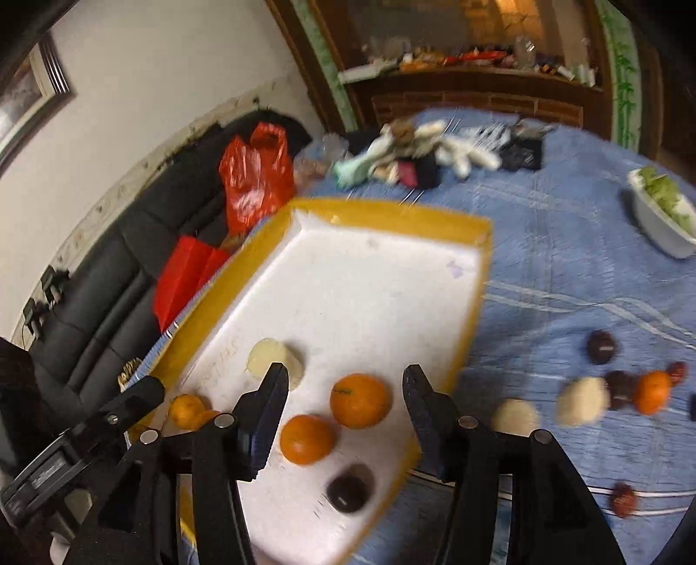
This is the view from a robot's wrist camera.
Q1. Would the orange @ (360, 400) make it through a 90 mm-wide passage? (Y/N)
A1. Y

